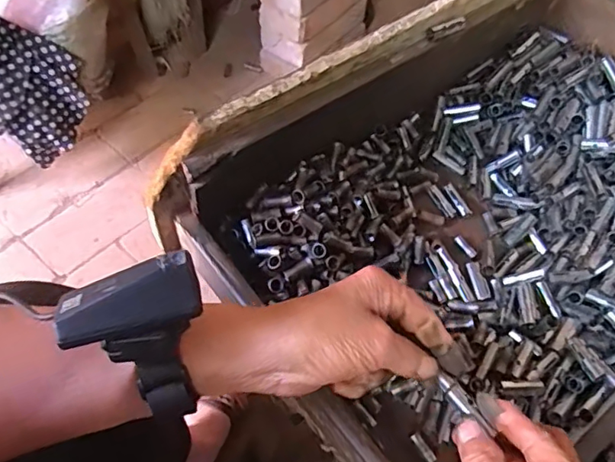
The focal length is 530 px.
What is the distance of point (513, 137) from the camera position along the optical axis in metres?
0.558

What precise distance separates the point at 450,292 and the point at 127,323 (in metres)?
0.306

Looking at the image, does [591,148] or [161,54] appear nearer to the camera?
[591,148]

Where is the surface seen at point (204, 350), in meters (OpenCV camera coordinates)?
(-0.056, 0.066, 0.290)

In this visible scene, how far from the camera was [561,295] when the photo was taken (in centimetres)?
47.3

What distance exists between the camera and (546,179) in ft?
1.681

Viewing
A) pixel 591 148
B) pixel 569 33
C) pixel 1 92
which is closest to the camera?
pixel 591 148

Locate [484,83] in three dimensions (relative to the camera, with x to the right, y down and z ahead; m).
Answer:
(0.187, -0.153, 0.567)

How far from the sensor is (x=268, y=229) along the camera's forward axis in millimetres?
443

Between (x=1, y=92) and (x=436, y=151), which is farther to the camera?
(x=1, y=92)

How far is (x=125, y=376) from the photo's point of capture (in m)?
0.278

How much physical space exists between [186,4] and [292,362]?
96.0cm

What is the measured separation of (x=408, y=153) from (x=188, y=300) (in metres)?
0.349

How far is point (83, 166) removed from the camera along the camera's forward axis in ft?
3.373

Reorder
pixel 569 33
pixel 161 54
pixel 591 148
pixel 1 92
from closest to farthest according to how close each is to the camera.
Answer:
pixel 591 148 < pixel 569 33 < pixel 1 92 < pixel 161 54

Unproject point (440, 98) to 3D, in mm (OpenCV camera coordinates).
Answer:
(139, -135, 559)

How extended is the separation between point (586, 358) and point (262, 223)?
0.933ft

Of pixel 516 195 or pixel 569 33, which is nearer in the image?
pixel 516 195

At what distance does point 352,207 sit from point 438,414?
0.186 meters

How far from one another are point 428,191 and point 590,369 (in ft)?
0.713

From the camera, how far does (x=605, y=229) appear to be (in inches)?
19.18

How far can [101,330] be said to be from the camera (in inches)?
10.07

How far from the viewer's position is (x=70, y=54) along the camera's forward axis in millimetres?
855
